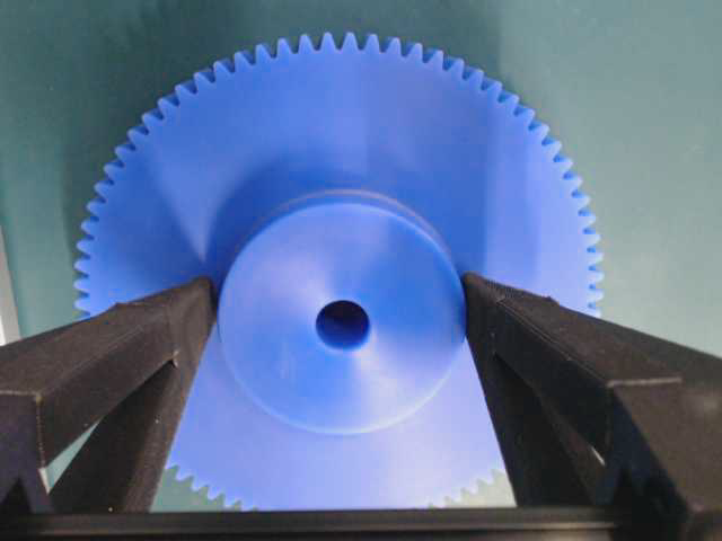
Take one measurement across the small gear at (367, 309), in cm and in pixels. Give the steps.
Real size ≈ 12.4 cm
Endpoints: (222, 60), (469, 484)
Size in pixels = √((469 - 222)² + (484 - 60)²) = 491 px
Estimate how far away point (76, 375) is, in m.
0.109
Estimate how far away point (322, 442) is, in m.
0.185
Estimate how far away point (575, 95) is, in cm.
17.5
